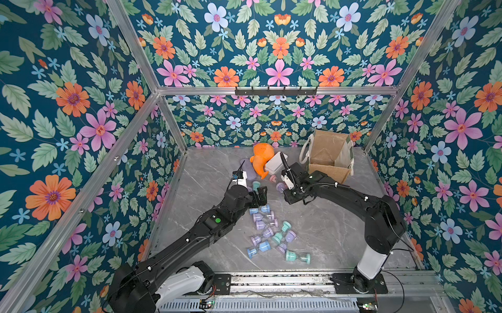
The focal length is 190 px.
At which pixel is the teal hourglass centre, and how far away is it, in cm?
(286, 225), 88.3 cm
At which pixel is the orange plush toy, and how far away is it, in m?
(263, 152), 1.103 m
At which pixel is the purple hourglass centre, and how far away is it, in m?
(256, 239), 0.832 m
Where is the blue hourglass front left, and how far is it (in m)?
(248, 250), 0.809 m
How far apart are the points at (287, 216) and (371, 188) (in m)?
0.499
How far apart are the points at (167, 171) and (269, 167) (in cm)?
58.3
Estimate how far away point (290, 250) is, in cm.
83.6
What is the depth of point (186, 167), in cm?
113.7
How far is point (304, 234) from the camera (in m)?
0.882
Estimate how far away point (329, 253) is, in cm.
83.0
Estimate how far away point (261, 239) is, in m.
0.851
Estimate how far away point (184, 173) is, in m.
1.111
